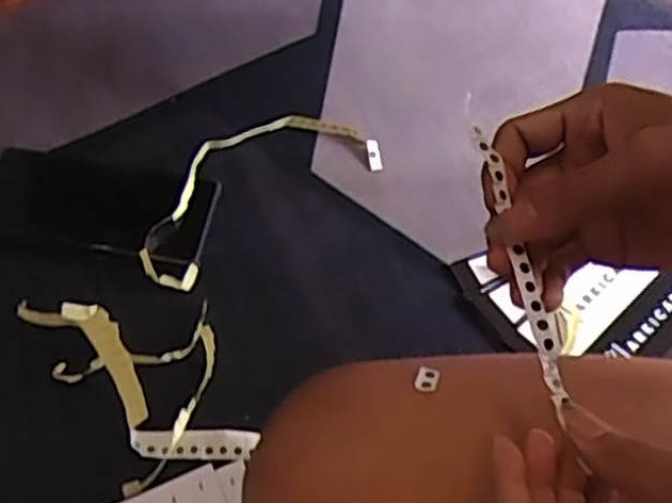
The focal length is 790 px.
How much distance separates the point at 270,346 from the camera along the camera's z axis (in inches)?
20.35

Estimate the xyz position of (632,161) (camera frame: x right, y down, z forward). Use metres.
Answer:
(0.115, -0.035, 0.318)

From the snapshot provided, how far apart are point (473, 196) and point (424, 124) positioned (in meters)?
0.08

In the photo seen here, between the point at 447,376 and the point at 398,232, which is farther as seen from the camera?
the point at 398,232

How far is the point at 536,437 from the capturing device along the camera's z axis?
31.7 cm

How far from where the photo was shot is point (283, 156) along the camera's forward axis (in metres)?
0.62

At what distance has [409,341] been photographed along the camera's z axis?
1.723ft

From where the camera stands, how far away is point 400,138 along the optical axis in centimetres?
62.9

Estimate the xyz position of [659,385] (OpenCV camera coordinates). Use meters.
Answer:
(0.149, 0.062, 0.373)

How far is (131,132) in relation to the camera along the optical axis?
62.4 centimetres

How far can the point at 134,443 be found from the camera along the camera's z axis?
472 millimetres

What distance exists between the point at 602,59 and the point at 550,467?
1.547 ft

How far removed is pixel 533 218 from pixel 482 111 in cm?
32.4

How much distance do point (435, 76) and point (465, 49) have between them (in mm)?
40

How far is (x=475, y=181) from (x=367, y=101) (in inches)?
4.53

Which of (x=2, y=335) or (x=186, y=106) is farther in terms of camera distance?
(x=186, y=106)

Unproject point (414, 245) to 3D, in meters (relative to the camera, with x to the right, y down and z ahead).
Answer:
(0.056, -0.004, 0.571)

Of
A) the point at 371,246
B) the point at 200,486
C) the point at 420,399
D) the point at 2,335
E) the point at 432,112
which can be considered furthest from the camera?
the point at 432,112

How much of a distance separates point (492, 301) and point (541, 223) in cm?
21.8

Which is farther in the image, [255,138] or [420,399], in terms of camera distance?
[255,138]

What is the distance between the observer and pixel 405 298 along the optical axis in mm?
539

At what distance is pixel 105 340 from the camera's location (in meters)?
0.51

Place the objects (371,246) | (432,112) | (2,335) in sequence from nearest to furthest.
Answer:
(2,335), (371,246), (432,112)
